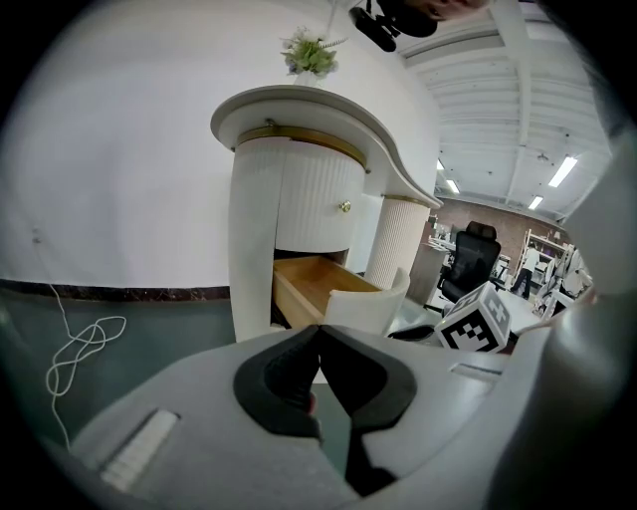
Q1. Where in the image do you see the open drawer, and how far from the camera (in m)?
A1. x=316, y=287, 0.502 meters

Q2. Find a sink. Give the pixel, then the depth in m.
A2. I can't answer that: there isn't a sink in the photo.

